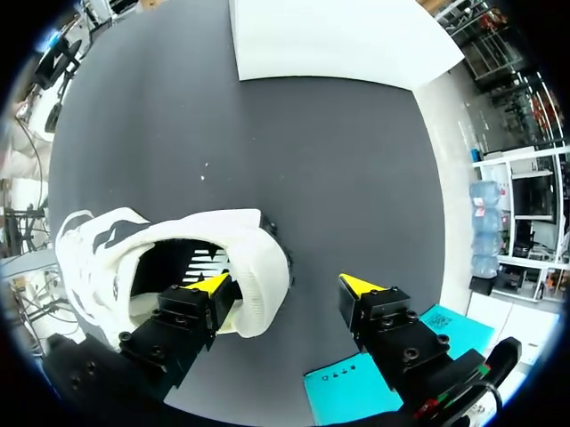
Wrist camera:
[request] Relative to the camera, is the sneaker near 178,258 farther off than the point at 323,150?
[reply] No.
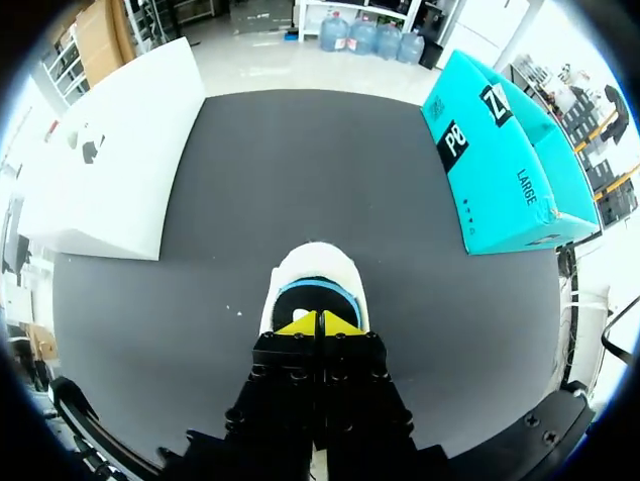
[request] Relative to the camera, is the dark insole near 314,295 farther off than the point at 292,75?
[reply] No.
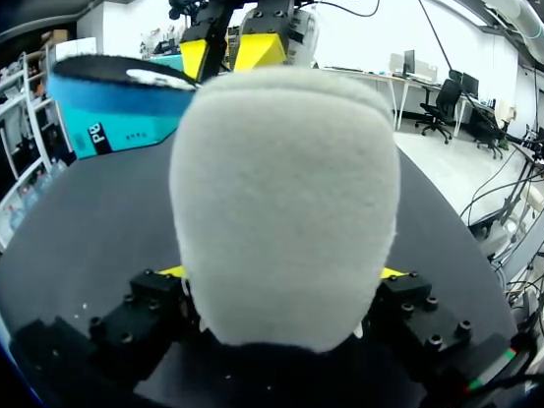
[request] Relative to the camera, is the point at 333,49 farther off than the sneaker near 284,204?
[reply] Yes.
